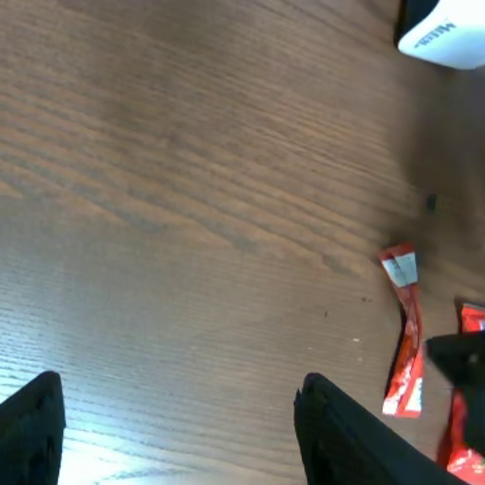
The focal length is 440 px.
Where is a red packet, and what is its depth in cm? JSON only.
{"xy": [403, 402], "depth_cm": 38.7}
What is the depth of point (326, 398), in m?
0.08
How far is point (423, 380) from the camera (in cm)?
39.3
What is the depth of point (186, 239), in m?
0.34
